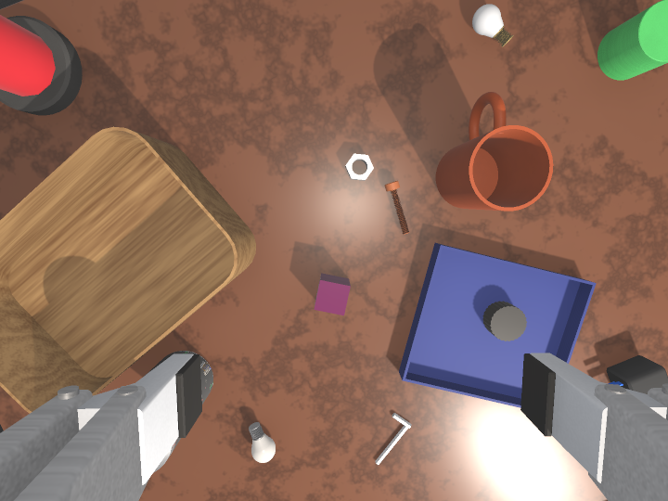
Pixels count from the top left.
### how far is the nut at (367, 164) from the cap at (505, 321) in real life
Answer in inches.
8.7 in.

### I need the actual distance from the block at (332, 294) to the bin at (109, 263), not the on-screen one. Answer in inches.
9.8 in.

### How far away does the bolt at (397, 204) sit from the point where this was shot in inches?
15.8 in.

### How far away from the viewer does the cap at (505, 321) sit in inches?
15.9 in.

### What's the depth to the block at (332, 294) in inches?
15.2 in.

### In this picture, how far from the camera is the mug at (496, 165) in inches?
15.9 in.

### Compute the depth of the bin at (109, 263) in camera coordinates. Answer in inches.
16.3 in.

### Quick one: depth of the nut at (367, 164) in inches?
15.4 in.

